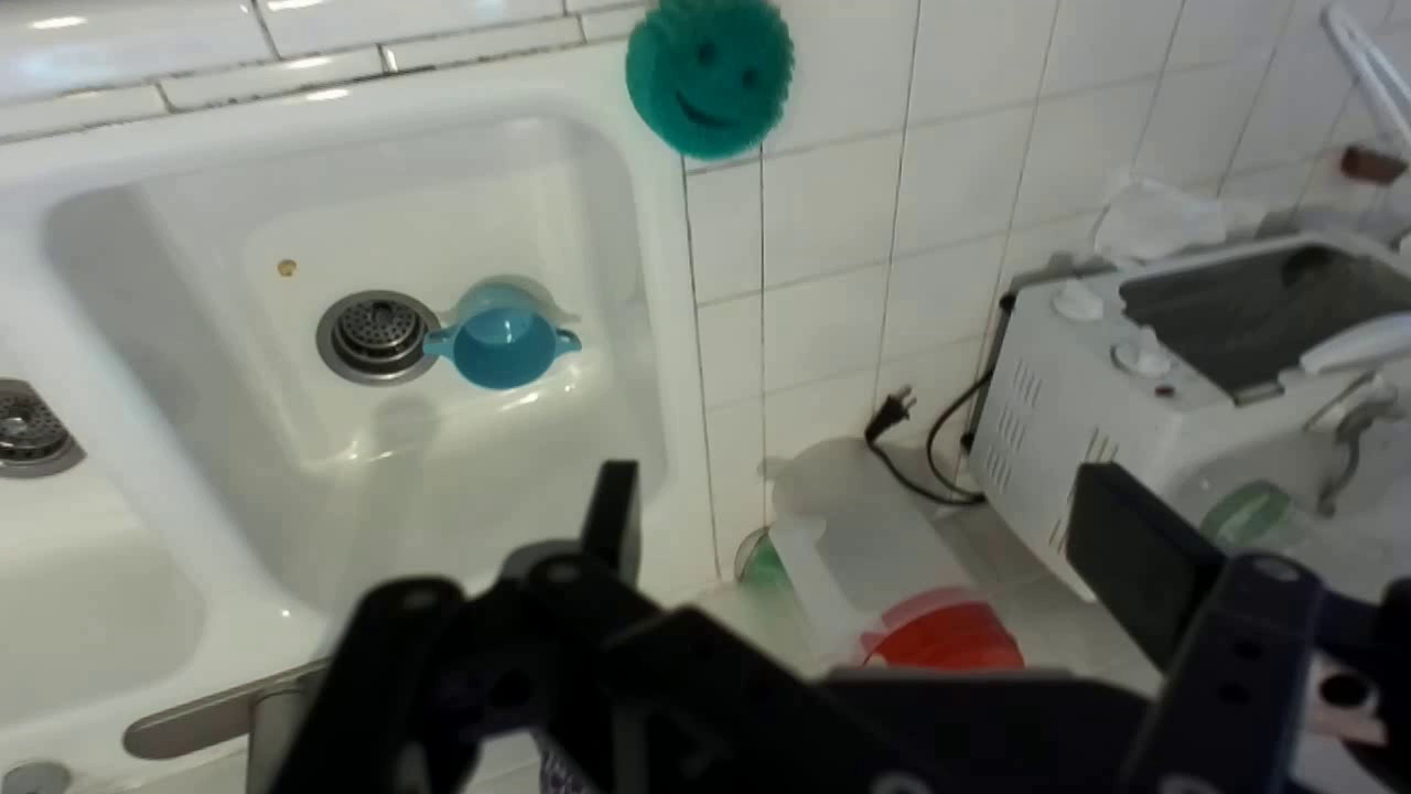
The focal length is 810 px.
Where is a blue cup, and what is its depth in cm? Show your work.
Pixel: (502, 345)
Endpoints: (460, 304), (536, 378)
Size in pixels = sqrt((536 - 460)^2 + (378 - 304)^2) = 106 px
Actual size ≈ 9.9 cm
Distance = focal length * actual size / size in pixels = 810 * 9.9 / 106 = 75.7 cm
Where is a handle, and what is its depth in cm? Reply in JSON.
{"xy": [1374, 340], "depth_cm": 62.7}
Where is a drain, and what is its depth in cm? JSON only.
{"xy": [375, 326], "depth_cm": 76.8}
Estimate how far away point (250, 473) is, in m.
0.727
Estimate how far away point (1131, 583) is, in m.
0.138
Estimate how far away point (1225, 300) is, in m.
0.709
